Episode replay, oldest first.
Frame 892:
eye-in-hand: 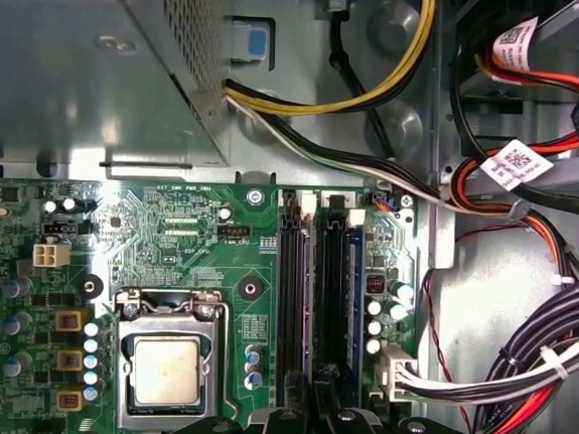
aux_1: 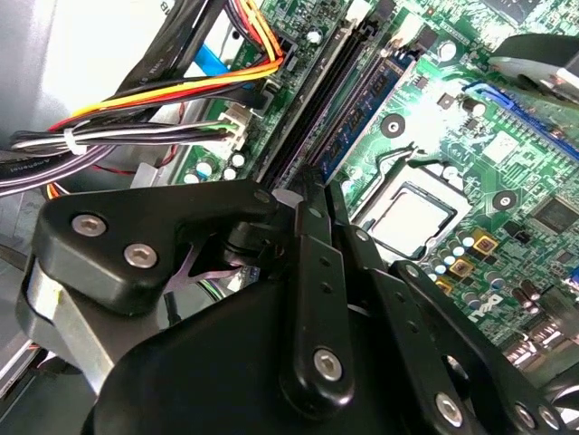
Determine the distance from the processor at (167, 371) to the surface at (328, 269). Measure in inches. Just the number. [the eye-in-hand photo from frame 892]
3.5
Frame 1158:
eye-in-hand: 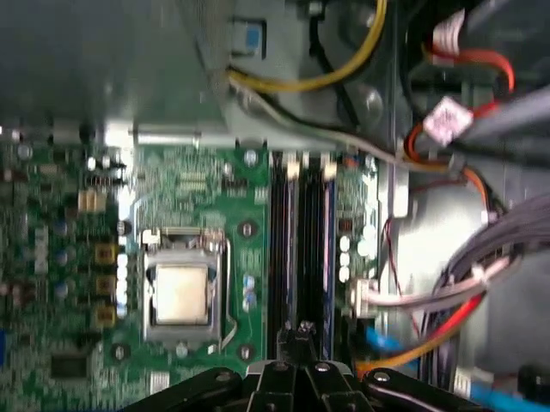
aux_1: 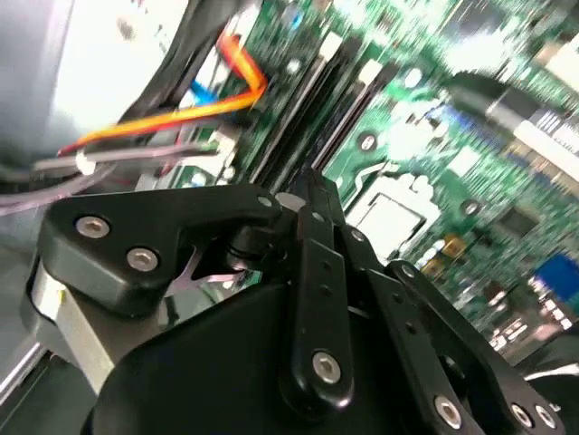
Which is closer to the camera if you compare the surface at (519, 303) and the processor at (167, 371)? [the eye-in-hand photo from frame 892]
processor at (167, 371)
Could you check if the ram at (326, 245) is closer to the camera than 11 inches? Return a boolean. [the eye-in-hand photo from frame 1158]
true
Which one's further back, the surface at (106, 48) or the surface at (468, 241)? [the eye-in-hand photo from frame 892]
surface at (468, 241)
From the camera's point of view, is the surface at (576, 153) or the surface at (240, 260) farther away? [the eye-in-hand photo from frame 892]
surface at (240, 260)
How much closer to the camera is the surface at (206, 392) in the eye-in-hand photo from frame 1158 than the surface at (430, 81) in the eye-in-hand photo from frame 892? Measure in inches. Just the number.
4.5
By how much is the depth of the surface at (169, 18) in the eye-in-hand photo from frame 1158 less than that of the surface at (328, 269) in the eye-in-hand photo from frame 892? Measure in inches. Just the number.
4.0
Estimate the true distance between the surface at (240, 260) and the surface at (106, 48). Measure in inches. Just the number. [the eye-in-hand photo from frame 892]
5.3
